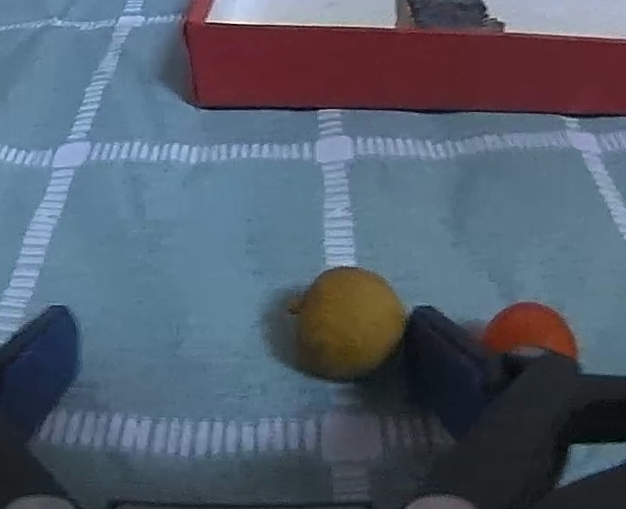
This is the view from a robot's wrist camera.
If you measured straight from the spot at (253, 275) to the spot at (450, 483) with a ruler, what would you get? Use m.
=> 0.117 m
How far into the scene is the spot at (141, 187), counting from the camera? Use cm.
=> 20.7 cm
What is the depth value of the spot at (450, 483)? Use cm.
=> 7.2 cm
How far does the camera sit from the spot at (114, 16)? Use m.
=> 0.293 m
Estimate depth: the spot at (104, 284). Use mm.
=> 180 mm
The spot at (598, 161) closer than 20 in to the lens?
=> yep
